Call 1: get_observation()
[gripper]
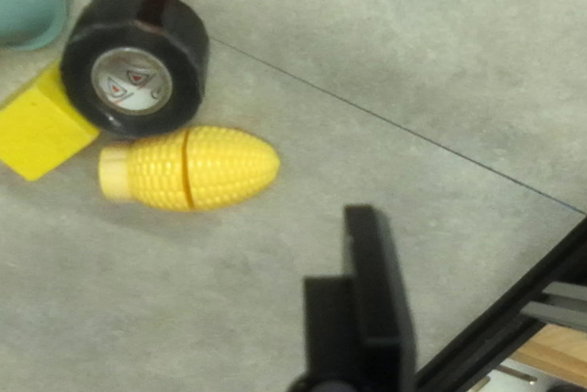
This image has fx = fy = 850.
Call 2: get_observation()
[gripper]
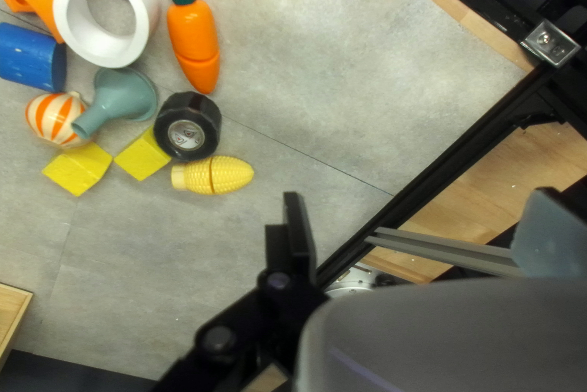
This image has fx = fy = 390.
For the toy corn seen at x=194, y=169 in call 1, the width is 3.6 cm.
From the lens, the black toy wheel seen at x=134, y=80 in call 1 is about 34.0 cm away.
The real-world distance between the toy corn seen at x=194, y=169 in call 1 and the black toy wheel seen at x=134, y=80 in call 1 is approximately 4.8 cm.
